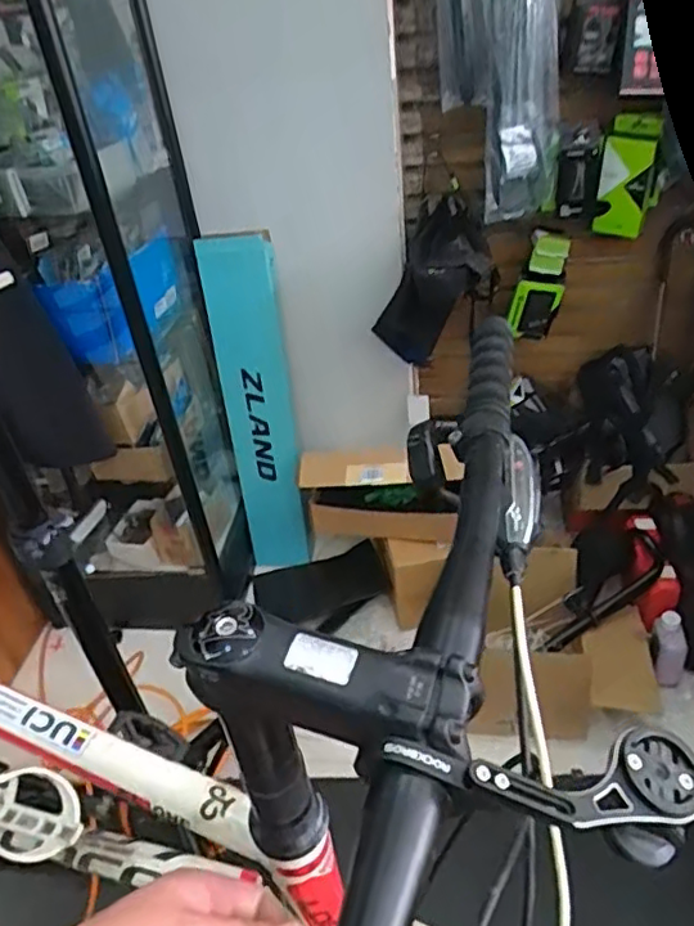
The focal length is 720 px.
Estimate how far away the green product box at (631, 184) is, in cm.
147.3
